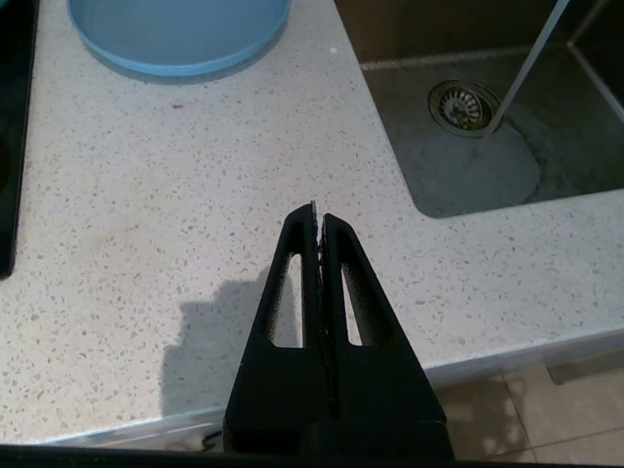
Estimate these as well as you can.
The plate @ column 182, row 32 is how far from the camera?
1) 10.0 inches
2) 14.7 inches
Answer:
2
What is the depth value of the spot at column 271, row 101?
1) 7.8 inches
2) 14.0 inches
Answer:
2
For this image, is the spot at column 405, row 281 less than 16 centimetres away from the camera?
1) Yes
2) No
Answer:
2
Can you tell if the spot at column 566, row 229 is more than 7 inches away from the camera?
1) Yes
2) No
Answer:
1
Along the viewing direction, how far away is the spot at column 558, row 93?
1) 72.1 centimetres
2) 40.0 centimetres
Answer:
1
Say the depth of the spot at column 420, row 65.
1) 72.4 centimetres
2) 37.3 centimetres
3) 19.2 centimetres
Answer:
1
